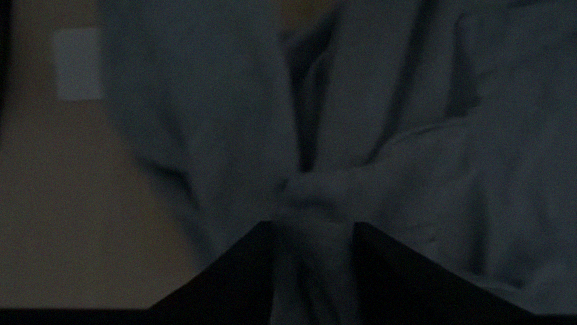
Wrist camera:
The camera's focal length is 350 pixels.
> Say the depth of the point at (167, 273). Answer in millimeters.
171 mm
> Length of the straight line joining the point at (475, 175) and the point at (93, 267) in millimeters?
213 mm
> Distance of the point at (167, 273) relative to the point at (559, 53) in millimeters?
266 mm
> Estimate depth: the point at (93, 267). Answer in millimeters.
165 mm
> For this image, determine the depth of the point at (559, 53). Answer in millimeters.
226 mm
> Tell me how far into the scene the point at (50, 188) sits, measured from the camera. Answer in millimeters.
166 mm
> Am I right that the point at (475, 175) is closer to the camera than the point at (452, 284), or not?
no
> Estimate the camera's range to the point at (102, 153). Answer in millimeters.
172 mm
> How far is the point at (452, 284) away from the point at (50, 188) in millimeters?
176 mm
